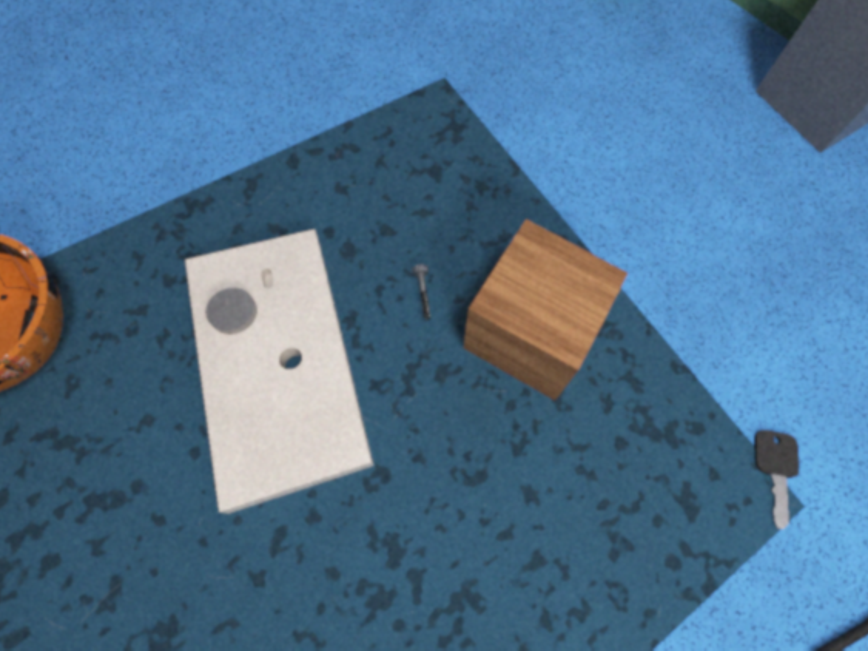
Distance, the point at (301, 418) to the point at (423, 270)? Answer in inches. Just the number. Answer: 4
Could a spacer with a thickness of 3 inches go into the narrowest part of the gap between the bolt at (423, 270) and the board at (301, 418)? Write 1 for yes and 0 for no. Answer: 0
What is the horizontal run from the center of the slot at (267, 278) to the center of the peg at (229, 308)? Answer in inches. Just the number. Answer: 1
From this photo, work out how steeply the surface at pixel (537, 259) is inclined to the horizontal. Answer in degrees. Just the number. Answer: 0
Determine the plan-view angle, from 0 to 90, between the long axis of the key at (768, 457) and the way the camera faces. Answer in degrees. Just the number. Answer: 14
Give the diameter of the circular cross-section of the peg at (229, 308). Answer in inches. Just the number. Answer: 1
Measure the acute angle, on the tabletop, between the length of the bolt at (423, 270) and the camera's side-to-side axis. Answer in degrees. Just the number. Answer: 82
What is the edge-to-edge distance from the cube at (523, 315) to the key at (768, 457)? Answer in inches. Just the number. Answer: 4
